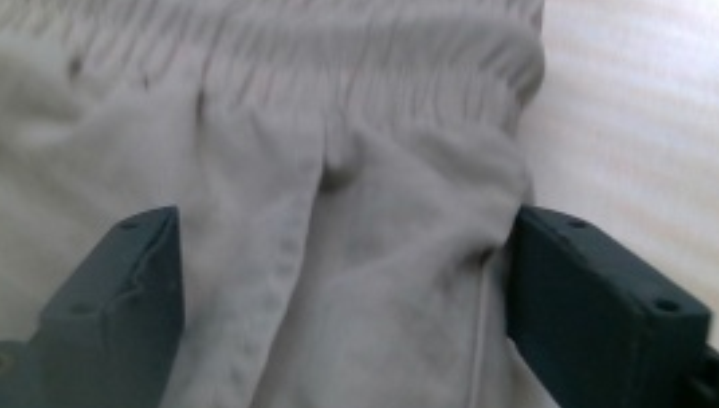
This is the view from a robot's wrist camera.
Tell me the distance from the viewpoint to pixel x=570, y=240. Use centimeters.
Pixel x=570, y=240 sits about 8.4 centimeters away.
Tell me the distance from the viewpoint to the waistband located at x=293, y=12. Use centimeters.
The waistband located at x=293, y=12 sits about 13.7 centimeters away.
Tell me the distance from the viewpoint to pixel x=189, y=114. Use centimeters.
Pixel x=189, y=114 sits about 12.7 centimeters away.
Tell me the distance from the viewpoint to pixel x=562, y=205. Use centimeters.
Pixel x=562, y=205 sits about 13.5 centimeters away.
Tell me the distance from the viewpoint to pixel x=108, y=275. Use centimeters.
Pixel x=108, y=275 sits about 7.2 centimeters away.
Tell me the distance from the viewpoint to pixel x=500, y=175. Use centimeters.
Pixel x=500, y=175 sits about 10.2 centimeters away.
